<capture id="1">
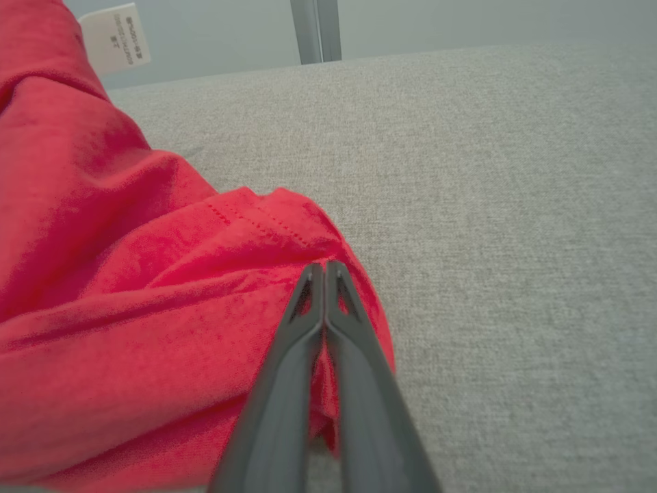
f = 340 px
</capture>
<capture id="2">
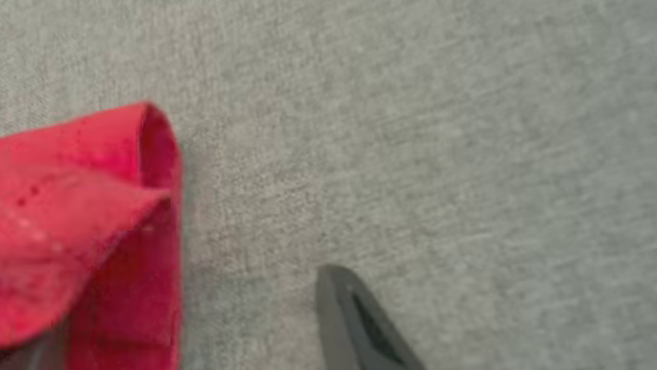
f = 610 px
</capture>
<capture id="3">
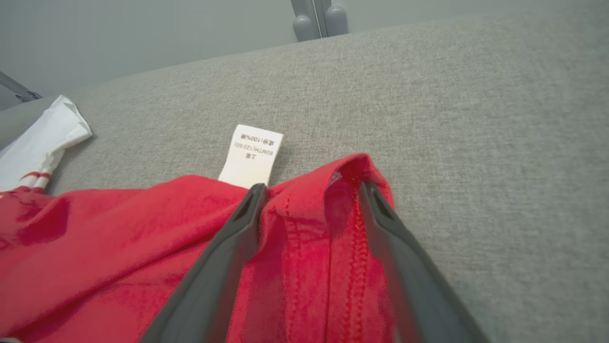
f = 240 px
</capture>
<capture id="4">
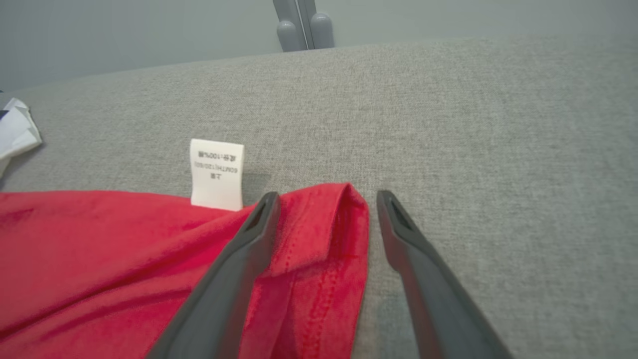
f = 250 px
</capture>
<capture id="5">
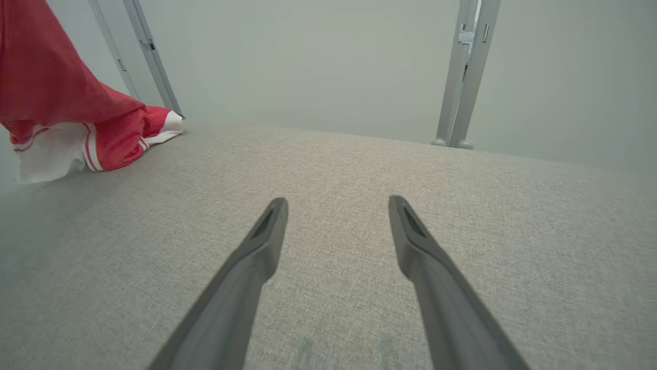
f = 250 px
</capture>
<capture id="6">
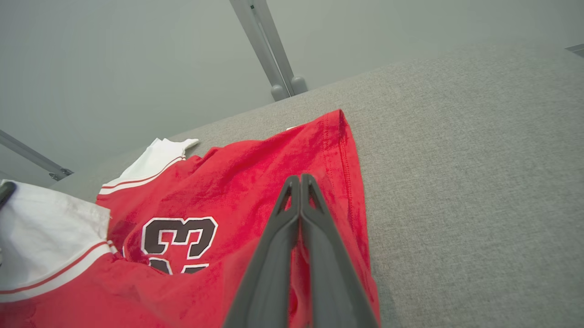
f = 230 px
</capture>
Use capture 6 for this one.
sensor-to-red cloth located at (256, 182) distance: 239 mm
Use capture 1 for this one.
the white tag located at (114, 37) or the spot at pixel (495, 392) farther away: The white tag located at (114, 37)
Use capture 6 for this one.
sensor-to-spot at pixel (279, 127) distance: 319 mm
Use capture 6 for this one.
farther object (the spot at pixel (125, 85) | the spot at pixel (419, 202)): The spot at pixel (125, 85)
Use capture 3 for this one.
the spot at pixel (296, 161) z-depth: 126 mm
